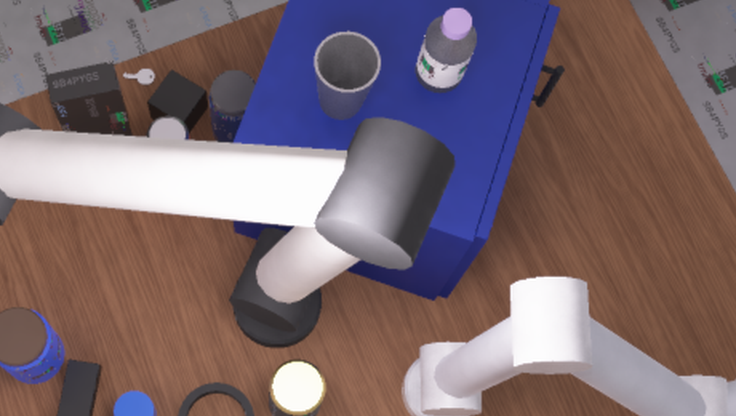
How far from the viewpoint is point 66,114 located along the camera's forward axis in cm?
139.5

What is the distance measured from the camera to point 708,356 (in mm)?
1507

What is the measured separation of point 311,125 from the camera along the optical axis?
4.132ft

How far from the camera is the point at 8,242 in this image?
57.63 inches

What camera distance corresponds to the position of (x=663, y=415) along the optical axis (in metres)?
1.17

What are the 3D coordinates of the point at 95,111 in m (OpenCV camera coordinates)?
(-0.344, -0.123, 1.409)

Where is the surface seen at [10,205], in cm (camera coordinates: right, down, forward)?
(-34.2, -0.3, 105.9)

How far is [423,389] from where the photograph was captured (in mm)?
1352

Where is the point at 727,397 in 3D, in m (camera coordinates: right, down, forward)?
(0.373, 0.198, 1.218)

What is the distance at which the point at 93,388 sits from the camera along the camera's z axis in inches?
54.81

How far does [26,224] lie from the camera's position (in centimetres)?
147.4

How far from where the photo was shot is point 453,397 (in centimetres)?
132.5
